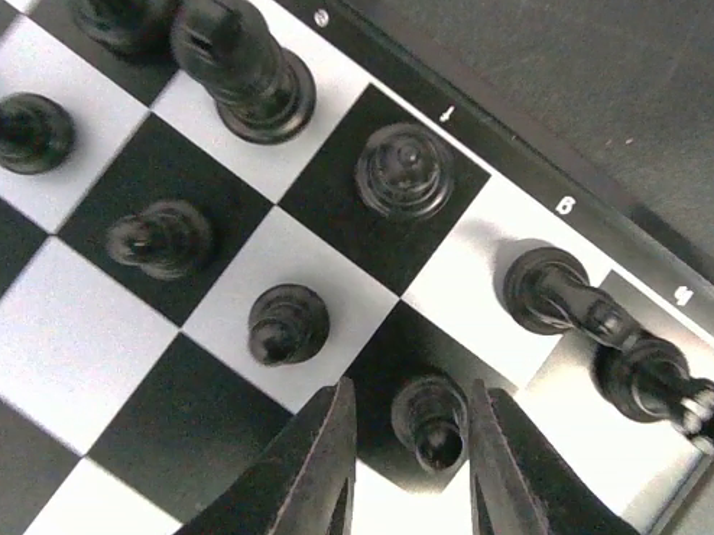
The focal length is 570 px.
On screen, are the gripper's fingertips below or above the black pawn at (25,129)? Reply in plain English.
The gripper's fingertips appear below the black pawn at (25,129) in the picture.

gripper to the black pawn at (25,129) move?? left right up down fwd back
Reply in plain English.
The hand-frame displacement from the fingertips to the black pawn at (25,129) is 7.1 cm to the left, 4.2 cm up and 2.5 cm forward.

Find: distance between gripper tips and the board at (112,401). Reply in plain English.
Measured at the fingertips, my distance to the board is 6.3 cm.

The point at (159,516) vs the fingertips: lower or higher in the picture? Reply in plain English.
The point at (159,516) is lower in the picture.

